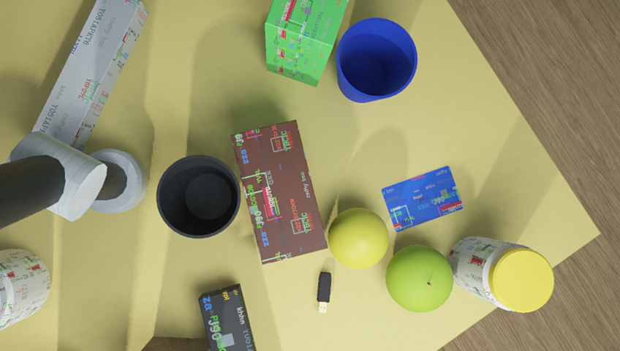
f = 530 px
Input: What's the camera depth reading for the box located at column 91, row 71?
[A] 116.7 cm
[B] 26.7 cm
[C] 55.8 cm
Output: [C]
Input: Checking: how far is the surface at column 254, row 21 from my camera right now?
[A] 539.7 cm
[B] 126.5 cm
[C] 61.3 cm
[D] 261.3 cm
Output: [C]
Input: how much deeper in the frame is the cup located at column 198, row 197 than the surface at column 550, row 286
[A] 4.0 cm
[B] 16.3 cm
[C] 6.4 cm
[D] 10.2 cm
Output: [D]
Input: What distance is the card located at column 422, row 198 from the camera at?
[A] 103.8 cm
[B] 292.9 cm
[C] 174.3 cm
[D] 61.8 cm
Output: [D]
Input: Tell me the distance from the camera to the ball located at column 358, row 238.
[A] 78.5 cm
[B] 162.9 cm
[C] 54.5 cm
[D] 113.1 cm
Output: [C]
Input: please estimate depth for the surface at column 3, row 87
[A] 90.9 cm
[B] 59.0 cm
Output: [B]
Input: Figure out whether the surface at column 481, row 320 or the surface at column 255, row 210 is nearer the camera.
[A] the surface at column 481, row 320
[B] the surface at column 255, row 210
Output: [B]
